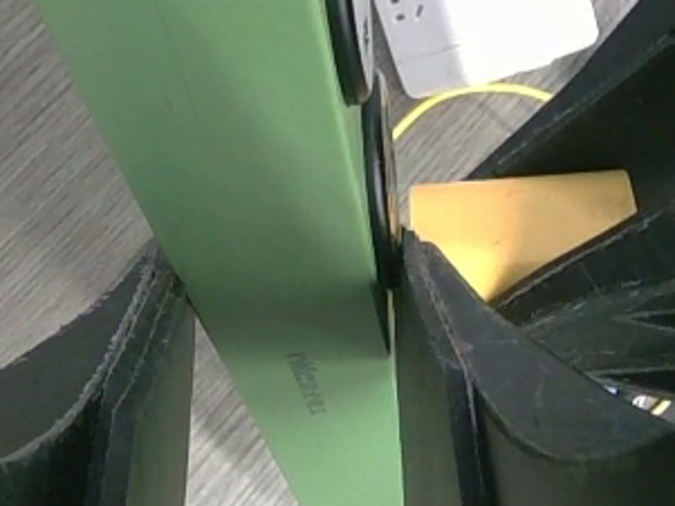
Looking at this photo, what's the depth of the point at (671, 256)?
From the viewpoint of this photo, the point at (671, 256) is 131 mm away.
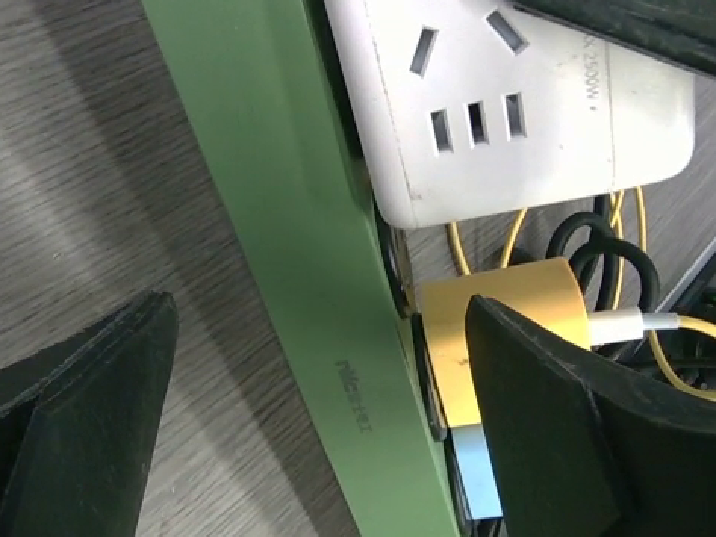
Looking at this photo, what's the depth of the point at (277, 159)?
From the viewpoint of this photo, the point at (277, 159) is 118 mm away.
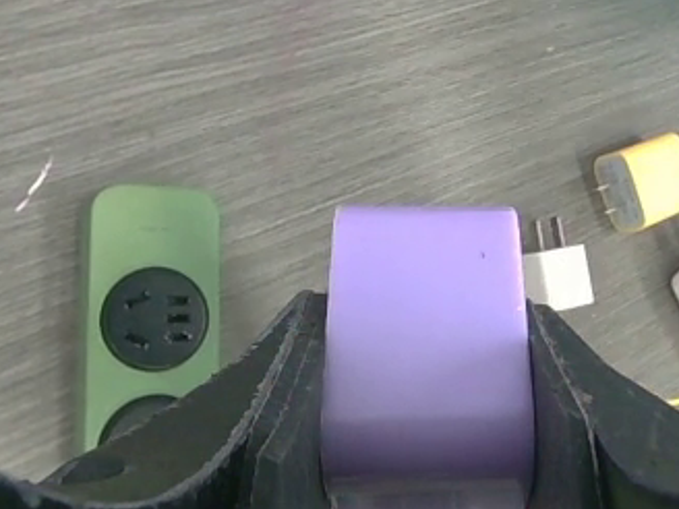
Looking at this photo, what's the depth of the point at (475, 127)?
From the viewpoint of this photo, the point at (475, 127) is 389 mm away.
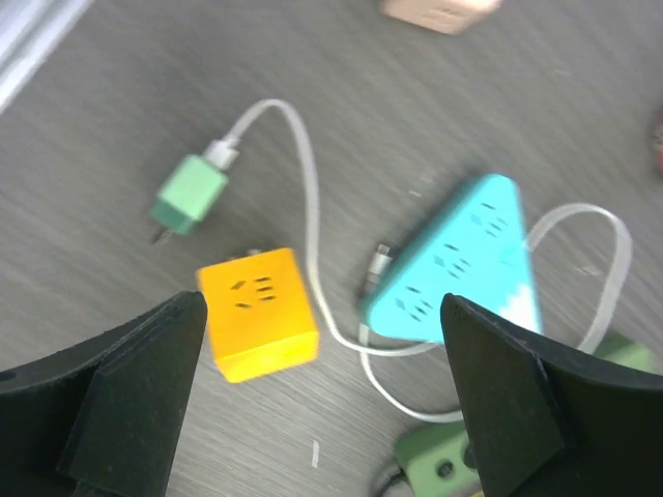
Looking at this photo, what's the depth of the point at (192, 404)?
From the viewpoint of this photo, the point at (192, 404) is 300 mm away.
